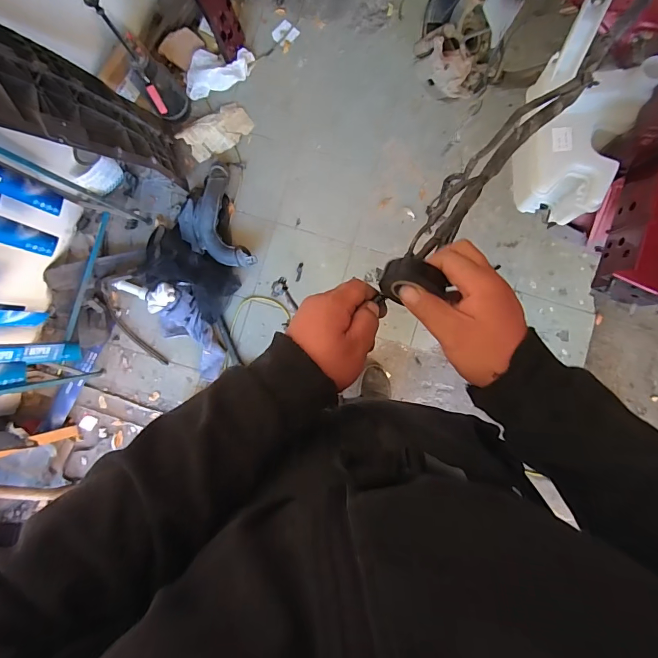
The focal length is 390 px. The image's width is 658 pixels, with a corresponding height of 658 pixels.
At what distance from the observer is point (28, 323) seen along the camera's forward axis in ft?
3.743

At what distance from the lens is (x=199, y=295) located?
1.395 meters

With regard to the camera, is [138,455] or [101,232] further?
[101,232]

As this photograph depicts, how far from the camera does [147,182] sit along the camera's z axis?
1444 mm

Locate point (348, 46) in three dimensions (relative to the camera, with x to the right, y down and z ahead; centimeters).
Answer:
(7.5, -109.6, 144.1)

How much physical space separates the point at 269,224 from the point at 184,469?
1249mm

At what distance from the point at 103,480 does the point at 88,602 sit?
2.97 inches

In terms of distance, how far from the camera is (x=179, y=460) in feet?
1.029

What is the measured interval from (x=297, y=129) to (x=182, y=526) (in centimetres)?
145.5

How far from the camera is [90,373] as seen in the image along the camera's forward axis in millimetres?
1431

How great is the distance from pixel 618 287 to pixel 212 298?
119.1 cm

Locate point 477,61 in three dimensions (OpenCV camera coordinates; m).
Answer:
(0.402, -0.727, 1.005)

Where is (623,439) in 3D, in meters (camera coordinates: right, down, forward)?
(0.222, 0.082, 0.299)

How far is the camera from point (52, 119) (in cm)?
91.8

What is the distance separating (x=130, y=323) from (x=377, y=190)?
40.97 inches

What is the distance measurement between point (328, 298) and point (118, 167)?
1421mm

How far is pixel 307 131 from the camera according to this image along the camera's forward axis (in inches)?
56.82

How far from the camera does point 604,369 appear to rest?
1.350 metres

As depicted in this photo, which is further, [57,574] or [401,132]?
[401,132]

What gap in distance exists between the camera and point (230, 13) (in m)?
1.303

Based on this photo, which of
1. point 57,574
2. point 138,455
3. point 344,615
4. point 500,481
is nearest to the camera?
point 344,615

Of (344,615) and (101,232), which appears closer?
(344,615)

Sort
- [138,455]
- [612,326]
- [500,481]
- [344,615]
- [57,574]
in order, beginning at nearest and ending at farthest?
[344,615], [57,574], [138,455], [500,481], [612,326]
